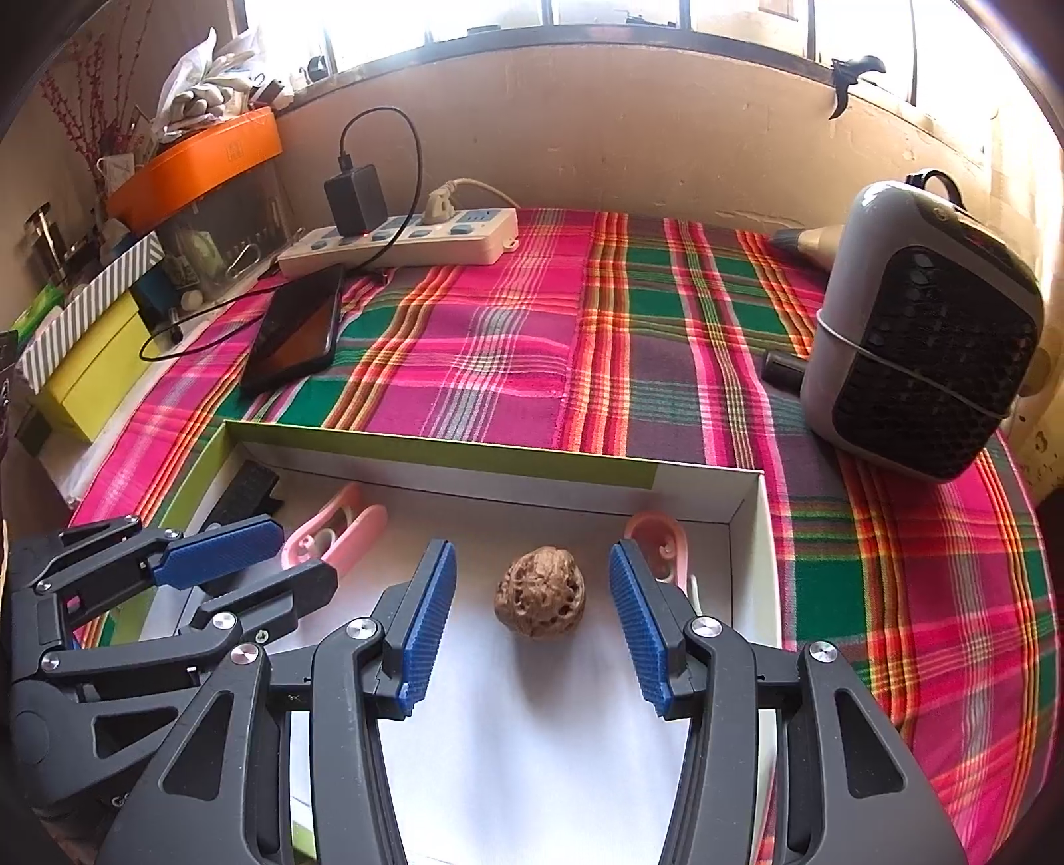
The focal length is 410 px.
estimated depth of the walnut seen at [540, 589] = 0.114 m
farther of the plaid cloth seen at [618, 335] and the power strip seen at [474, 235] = the power strip
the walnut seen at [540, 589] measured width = 0.028 m
